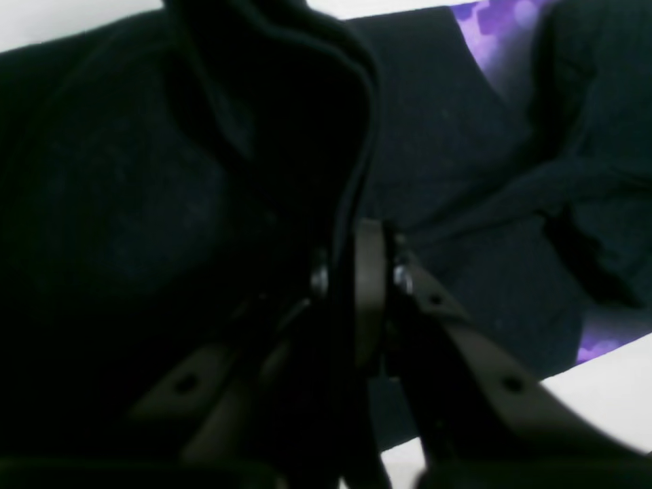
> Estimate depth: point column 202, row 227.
13.5 cm.
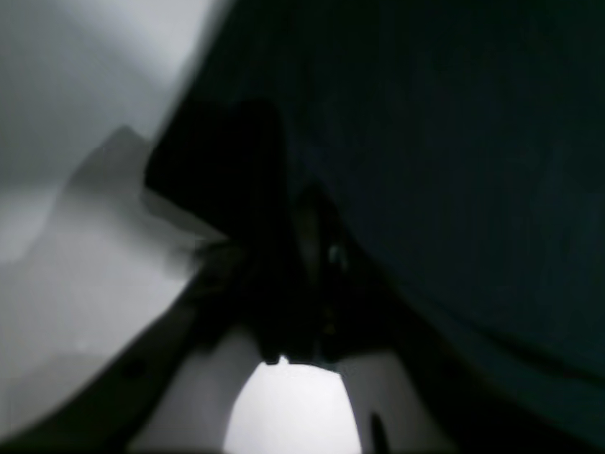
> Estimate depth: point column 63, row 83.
12.3 cm.
